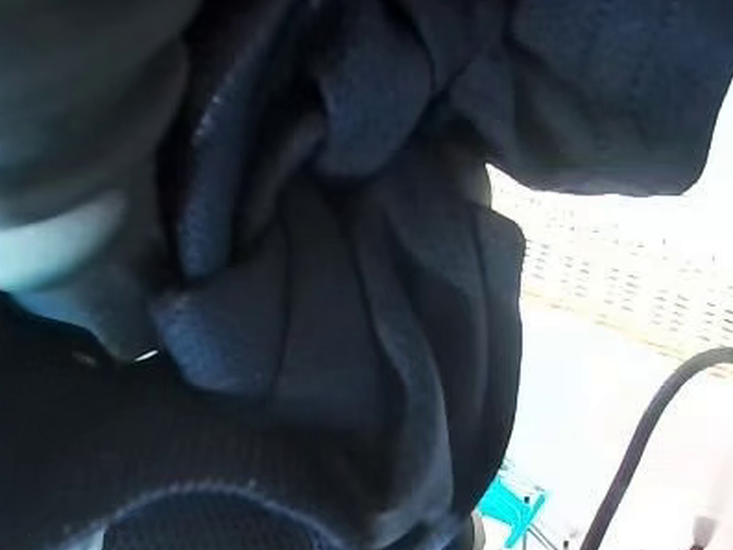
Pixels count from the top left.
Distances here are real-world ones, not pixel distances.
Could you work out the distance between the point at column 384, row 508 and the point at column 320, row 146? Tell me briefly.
It's about 6.0 centimeters.

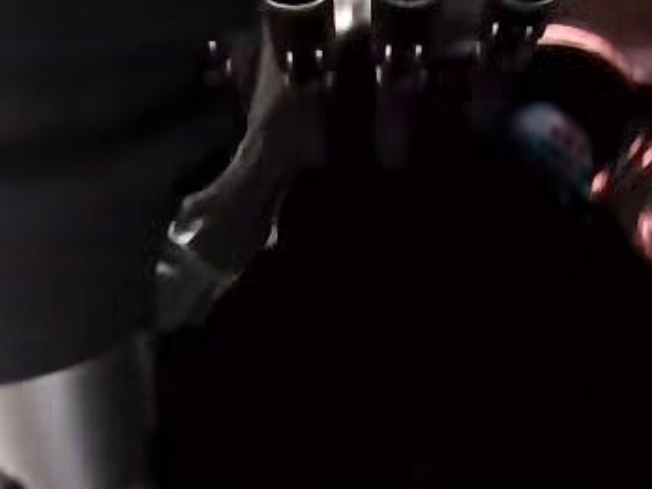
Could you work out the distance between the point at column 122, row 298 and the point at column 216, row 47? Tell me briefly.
It's about 2.9 centimeters.

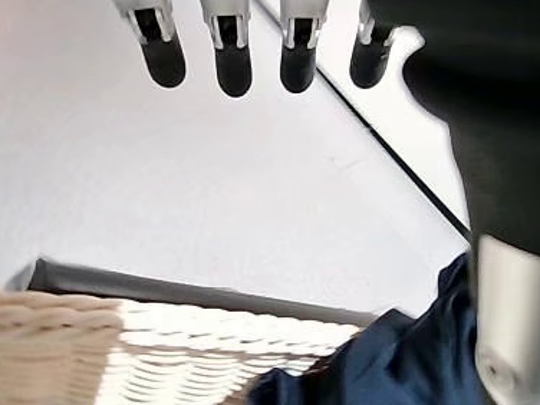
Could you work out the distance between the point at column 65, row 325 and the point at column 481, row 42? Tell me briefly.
It's about 18.4 centimeters.

